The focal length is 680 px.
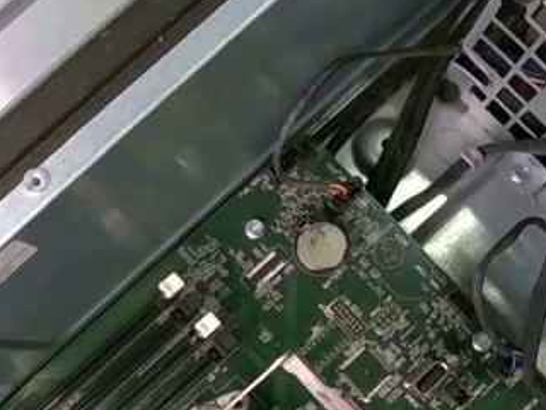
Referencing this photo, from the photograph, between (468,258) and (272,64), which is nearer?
(272,64)

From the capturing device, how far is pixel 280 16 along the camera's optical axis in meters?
0.148

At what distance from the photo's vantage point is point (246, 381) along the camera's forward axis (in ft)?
0.866

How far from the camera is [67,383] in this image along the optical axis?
26.1 centimetres

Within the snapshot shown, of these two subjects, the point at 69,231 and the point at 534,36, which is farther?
the point at 534,36

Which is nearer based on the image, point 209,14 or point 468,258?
point 209,14

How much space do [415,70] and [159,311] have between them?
151 millimetres

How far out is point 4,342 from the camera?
0.675 feet

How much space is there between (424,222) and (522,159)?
4.9 centimetres

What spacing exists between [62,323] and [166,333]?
4.2 cm

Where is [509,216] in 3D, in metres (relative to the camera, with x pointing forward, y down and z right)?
(0.293, 0.005, 0.100)

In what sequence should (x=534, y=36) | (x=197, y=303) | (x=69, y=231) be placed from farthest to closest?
1. (x=197, y=303)
2. (x=534, y=36)
3. (x=69, y=231)

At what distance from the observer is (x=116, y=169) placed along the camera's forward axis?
14.5cm

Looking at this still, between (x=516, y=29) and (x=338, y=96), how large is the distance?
71mm

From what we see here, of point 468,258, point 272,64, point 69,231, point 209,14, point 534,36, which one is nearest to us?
point 209,14

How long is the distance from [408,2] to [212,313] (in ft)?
0.452

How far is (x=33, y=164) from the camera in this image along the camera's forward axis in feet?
0.420

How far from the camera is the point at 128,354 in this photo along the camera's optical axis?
26.4cm

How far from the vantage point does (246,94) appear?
0.182 m

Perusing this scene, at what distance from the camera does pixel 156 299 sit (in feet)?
0.875

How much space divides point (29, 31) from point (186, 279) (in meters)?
0.141

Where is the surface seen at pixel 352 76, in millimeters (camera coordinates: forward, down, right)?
(275, -50, 31)

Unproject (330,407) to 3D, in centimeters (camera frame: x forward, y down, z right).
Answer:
(26.1, 8.0, 2.3)
